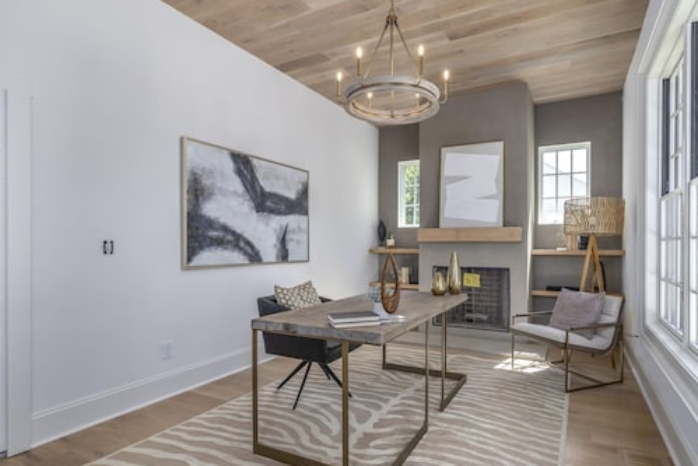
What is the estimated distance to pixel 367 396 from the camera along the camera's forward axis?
2.78 m

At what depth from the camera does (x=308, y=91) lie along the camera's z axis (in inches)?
175

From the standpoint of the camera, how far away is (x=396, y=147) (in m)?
5.58

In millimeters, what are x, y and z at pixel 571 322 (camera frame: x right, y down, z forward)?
(1976, 795, 3271)

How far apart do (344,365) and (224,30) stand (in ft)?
9.45

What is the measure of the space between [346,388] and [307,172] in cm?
294

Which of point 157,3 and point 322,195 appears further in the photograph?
point 322,195

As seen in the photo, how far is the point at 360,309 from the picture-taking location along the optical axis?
2.33 meters

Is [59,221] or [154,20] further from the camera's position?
[154,20]

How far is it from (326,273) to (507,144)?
247cm

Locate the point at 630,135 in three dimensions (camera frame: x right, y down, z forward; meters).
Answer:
(2.50, -0.87, 3.33)

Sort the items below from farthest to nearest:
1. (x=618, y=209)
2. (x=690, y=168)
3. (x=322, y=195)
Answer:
(x=322, y=195) > (x=618, y=209) > (x=690, y=168)

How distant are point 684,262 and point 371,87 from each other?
199cm

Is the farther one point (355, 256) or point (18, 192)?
point (355, 256)

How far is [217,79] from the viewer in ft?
11.2

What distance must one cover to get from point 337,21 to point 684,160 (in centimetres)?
253

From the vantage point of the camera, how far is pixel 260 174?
3.74 metres

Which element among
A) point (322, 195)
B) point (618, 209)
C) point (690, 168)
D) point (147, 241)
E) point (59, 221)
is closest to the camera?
point (690, 168)

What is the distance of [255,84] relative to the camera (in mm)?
3784

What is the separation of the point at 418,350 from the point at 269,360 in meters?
1.51

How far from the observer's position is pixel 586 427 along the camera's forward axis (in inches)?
86.7

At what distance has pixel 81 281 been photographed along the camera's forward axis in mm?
2510

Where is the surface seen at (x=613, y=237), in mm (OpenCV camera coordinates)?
(2967, 49, 4150)
